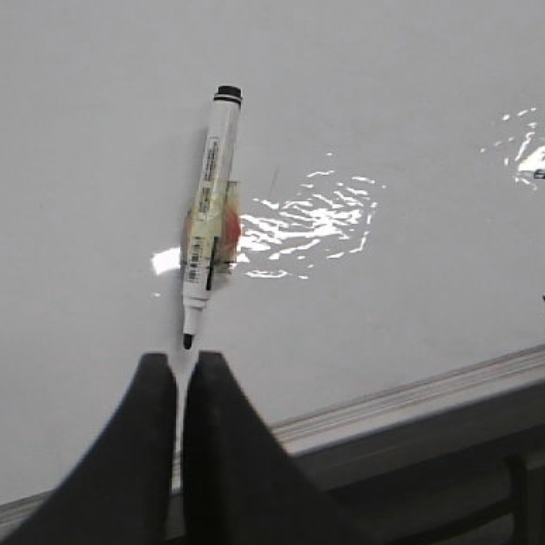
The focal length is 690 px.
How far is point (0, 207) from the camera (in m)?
0.37
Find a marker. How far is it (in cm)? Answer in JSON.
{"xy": [206, 216], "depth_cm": 35.8}
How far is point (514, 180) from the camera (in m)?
0.40
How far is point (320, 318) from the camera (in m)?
0.38
